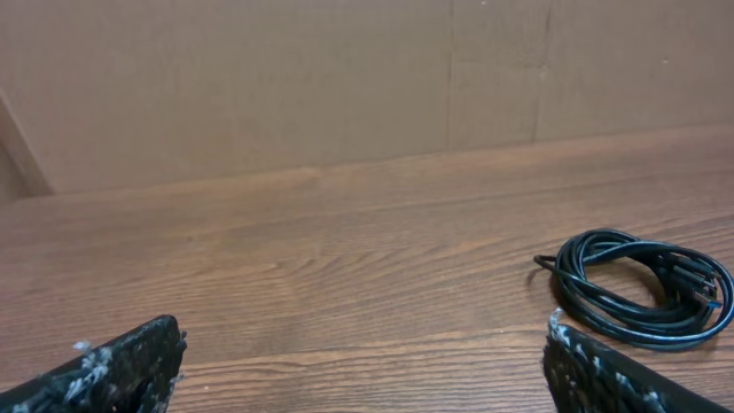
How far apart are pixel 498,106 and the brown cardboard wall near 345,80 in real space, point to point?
They're about 0.247 metres apart.

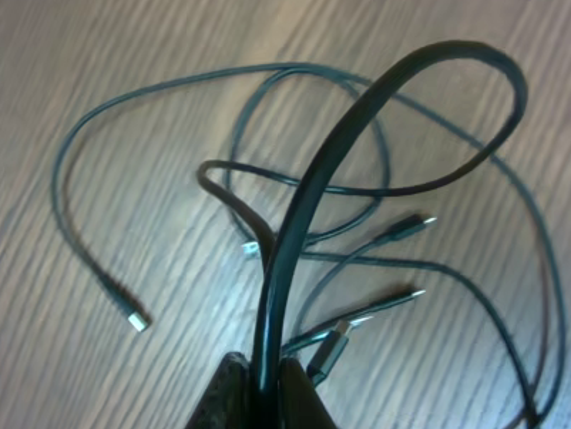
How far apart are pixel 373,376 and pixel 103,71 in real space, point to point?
They're about 0.292 metres apart.

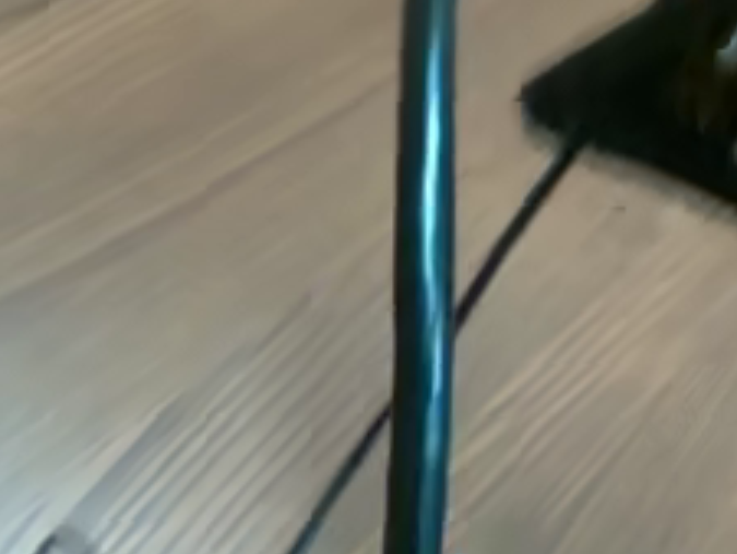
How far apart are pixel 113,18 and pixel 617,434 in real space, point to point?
They're about 0.412 metres apart.

